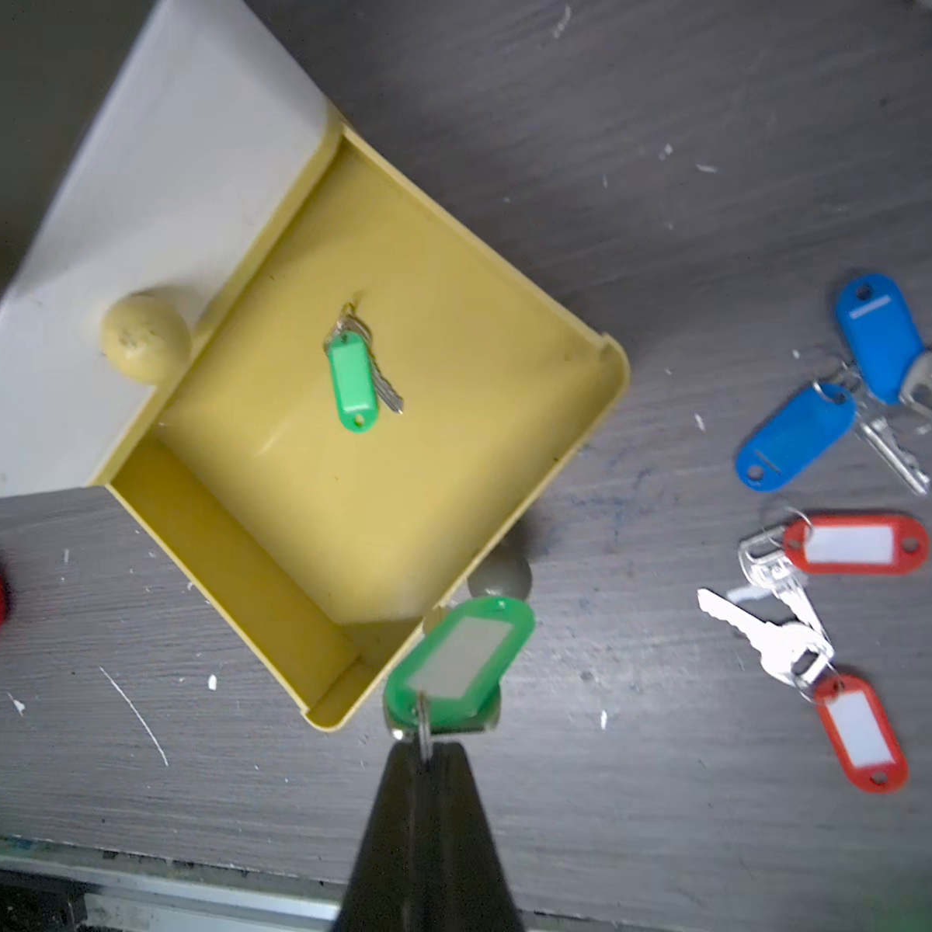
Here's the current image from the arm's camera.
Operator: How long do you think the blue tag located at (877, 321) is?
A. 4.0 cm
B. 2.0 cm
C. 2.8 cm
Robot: A. 4.0 cm
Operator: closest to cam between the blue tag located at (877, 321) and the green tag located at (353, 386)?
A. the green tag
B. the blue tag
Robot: B. the blue tag
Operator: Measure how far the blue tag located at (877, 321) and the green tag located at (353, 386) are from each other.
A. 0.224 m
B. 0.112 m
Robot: A. 0.224 m
